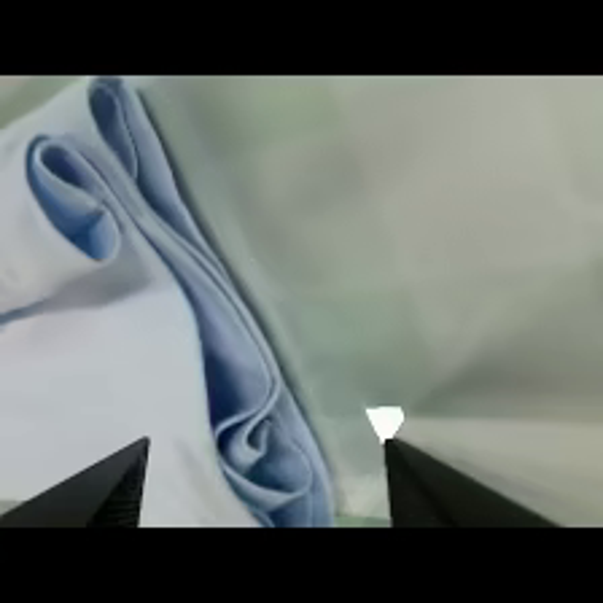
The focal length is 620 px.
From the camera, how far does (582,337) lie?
14.1cm

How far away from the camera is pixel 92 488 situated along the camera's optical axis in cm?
15.2

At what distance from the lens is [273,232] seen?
0.568 feet

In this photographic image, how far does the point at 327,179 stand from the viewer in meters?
0.15

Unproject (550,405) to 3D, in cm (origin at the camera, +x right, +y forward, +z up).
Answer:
(7.3, 15.6, -1.8)

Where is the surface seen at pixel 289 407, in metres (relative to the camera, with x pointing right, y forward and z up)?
(0.009, 0.208, -0.025)

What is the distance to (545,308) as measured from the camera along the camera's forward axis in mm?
142

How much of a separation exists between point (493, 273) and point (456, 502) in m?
0.06

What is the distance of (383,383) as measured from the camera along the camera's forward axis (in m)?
0.18

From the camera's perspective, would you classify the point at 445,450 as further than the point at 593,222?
Yes

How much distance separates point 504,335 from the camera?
0.15 m

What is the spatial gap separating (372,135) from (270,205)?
0.04 metres

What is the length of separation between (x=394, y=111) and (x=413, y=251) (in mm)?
34

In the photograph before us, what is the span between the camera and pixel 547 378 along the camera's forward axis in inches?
5.99

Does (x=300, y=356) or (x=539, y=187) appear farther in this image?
(x=300, y=356)

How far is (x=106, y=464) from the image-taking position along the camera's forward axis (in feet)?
0.56

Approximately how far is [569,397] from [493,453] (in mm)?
31

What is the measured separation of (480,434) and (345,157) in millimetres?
86

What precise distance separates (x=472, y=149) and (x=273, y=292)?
0.243 ft

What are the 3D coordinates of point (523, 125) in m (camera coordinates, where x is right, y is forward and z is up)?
(0.052, 0.123, 0.042)
